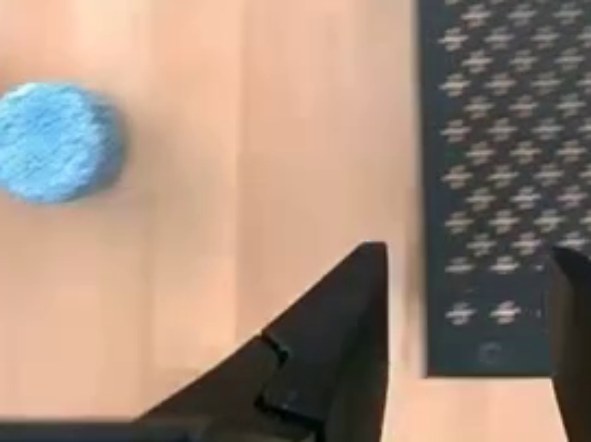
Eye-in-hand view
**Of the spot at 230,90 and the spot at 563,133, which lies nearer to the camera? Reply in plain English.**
Of the spot at 230,90 and the spot at 563,133, the shallower in depth is the spot at 563,133.

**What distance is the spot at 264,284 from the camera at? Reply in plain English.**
The z-distance from the camera to the spot at 264,284 is 15.6 inches.

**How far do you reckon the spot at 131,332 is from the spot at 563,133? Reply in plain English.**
The 3D distance between the spot at 131,332 and the spot at 563,133 comes to 10.6 inches.

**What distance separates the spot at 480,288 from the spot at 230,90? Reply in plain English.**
The distance from the spot at 480,288 to the spot at 230,90 is 7.9 inches.

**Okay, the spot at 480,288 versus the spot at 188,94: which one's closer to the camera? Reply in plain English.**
Looking at the spot at 480,288 and the spot at 188,94, what sits nearer the lens is the spot at 480,288.

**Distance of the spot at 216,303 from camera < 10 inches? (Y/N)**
N

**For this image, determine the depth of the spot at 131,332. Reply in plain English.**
The scene depth at the spot at 131,332 is 16.3 inches.

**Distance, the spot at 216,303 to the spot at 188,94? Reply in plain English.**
The vector from the spot at 216,303 to the spot at 188,94 has a length of 4.5 inches.

